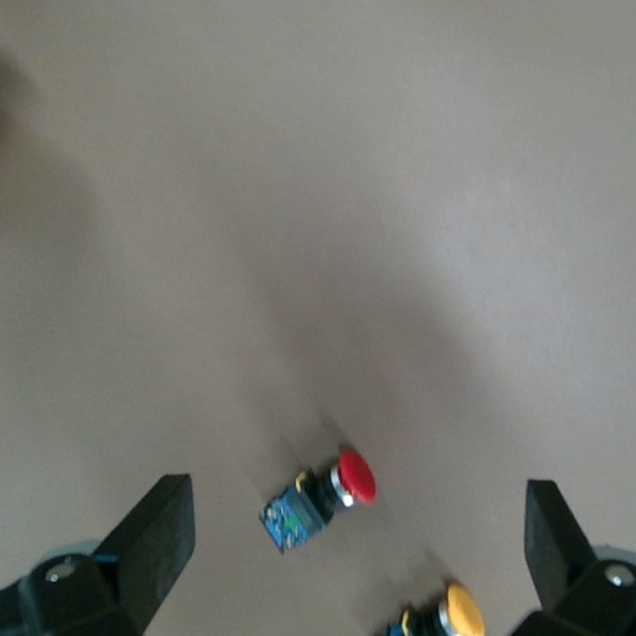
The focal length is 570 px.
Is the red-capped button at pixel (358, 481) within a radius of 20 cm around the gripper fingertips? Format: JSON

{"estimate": false}

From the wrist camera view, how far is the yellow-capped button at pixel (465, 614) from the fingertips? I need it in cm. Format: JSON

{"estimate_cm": 28.7}

